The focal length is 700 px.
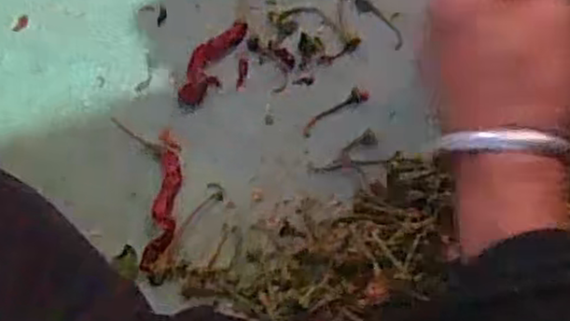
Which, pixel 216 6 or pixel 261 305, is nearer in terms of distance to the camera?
pixel 261 305

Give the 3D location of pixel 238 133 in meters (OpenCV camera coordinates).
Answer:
(-0.030, -0.017, 0.454)

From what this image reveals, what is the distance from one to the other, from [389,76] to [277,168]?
99mm

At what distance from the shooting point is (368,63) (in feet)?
1.54

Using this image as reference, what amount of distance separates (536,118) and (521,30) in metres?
0.03

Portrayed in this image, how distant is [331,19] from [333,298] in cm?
19.8

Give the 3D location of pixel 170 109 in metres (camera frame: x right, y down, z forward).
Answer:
(-0.074, -0.033, 0.457)

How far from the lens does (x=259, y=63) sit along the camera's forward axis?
46.7cm

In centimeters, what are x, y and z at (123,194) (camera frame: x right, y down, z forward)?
(-9.9, 2.1, 43.6)

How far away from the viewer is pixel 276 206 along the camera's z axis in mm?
436

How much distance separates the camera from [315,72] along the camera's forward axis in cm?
46.6

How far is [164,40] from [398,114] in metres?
0.16

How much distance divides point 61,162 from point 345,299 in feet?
0.65

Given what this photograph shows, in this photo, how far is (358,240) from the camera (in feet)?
1.33

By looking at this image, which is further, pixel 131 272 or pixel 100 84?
pixel 100 84

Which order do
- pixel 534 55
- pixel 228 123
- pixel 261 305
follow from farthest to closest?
pixel 228 123
pixel 261 305
pixel 534 55

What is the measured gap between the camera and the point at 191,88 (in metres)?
0.46

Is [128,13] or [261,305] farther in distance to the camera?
[128,13]

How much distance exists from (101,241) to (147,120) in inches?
3.23

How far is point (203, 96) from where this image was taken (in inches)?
18.04

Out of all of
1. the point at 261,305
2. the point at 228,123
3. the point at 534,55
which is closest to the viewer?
the point at 534,55

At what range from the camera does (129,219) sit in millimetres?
431

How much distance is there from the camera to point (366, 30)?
477 millimetres
